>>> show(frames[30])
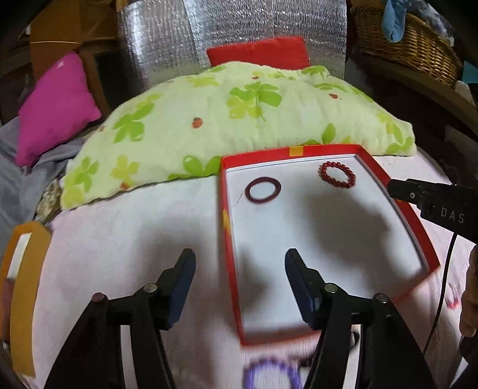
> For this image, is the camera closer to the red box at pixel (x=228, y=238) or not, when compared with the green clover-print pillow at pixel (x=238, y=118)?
yes
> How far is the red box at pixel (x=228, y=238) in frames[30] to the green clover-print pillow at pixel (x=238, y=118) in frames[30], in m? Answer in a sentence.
I'd say 0.189 m.
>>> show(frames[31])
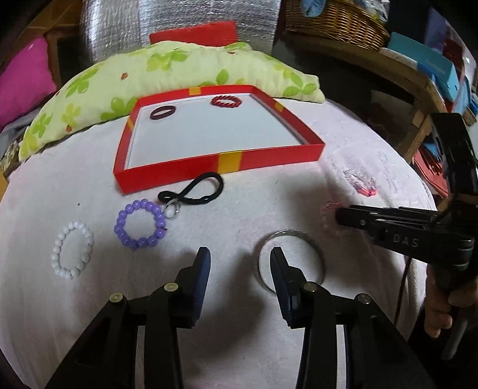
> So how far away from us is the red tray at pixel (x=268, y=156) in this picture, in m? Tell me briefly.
About 0.214 m from the camera.
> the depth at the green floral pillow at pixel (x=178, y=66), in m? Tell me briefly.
Around 0.327 m.
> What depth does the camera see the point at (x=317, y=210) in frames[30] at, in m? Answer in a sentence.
I'd estimate 0.234 m.
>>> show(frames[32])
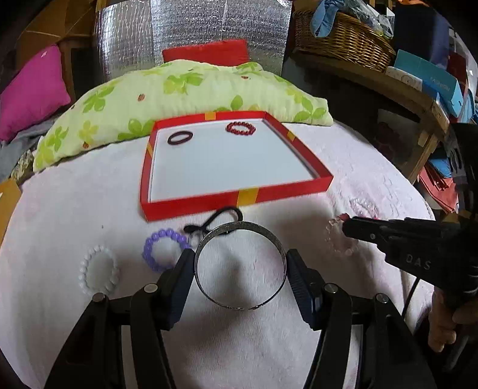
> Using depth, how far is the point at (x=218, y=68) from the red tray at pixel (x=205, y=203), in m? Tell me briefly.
About 0.609 m apart.
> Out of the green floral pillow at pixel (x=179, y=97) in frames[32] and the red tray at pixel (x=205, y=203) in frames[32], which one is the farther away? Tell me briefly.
The green floral pillow, I'd say.
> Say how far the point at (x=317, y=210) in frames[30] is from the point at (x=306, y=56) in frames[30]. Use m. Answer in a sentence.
The distance is about 0.744 m.
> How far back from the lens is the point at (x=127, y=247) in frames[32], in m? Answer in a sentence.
The camera is 0.181 m from the point at (x=127, y=247) in frames[32].
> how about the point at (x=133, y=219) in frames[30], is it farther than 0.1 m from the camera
yes
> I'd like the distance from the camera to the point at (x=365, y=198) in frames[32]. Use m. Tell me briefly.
Roughly 0.276 m from the viewpoint.
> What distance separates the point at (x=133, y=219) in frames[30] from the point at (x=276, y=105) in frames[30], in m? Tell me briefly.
Around 0.303 m, point to point.
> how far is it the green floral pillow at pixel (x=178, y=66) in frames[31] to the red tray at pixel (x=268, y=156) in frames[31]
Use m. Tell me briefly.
Just about 0.315 m.
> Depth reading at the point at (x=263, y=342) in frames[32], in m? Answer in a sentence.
Its depth is about 0.123 m.
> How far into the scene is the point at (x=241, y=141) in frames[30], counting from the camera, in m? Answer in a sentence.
The camera is 0.286 m from the point at (x=241, y=141) in frames[30].
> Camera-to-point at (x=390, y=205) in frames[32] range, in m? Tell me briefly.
Roughly 0.274 m from the viewpoint.
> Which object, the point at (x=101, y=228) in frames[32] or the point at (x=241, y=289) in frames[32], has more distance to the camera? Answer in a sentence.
The point at (x=101, y=228) in frames[32] is more distant.
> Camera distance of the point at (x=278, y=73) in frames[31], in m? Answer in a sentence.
It's about 0.400 m away.
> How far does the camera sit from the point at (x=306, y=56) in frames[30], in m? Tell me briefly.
Looks like 0.600 m.
